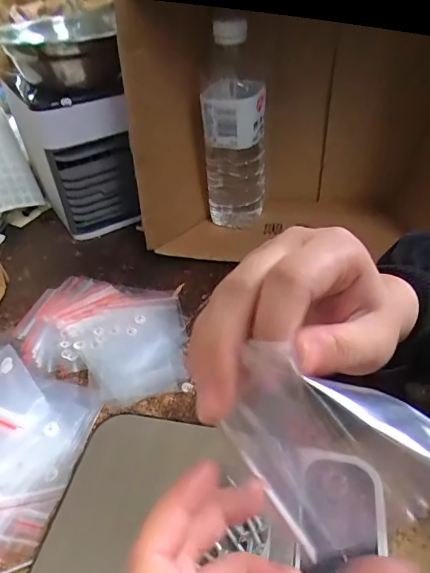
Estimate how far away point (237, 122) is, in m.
0.437
